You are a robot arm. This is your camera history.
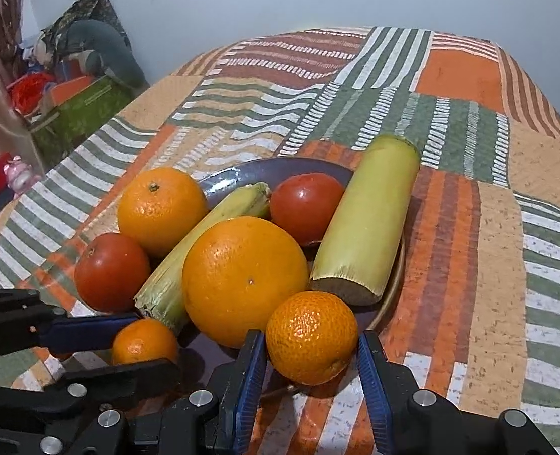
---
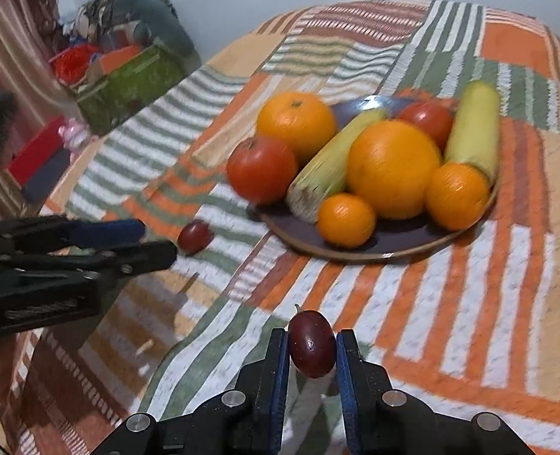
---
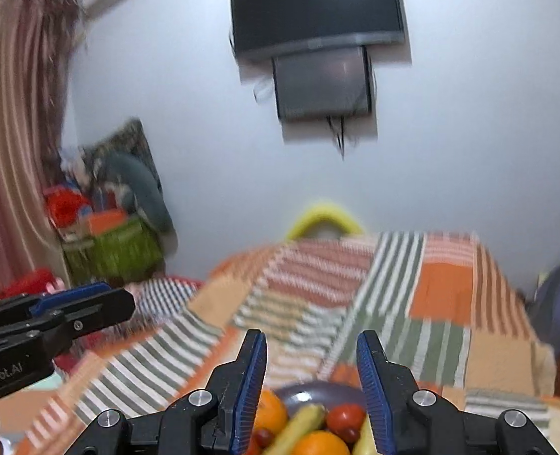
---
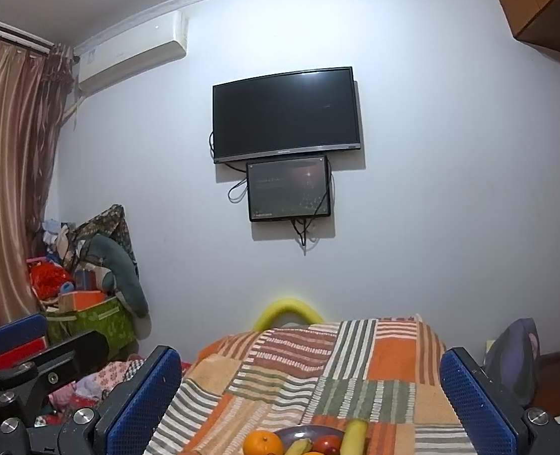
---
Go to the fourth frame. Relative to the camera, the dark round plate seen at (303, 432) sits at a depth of 45.9 cm.
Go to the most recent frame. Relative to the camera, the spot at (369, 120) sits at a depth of 142.5 cm.
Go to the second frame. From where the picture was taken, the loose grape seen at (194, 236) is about 21.8 cm away.
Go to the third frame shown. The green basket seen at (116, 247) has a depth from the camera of 142.2 cm.
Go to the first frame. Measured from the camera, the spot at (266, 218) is 20.1 cm away.
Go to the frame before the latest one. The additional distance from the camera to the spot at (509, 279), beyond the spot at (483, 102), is 17.2 cm.
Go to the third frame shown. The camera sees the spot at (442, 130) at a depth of 110.8 cm.
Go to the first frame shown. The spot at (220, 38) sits 114.7 cm from the camera.
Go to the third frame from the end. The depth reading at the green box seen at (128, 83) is 121.8 cm.
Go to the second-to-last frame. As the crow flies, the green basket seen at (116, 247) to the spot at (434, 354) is 148.4 cm.
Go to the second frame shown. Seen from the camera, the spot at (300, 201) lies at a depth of 20.9 cm.
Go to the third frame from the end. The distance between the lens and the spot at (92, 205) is 33.3 cm.
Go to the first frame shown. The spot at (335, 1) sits 91.8 cm from the camera.
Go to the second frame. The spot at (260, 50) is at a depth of 44.4 cm.
